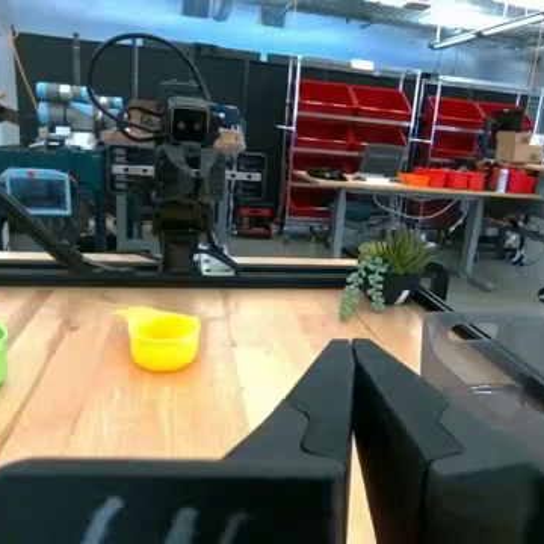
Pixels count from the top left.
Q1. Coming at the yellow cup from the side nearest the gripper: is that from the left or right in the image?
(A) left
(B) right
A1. (B) right

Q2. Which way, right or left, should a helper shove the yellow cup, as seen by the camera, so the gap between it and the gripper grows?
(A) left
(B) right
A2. (A) left

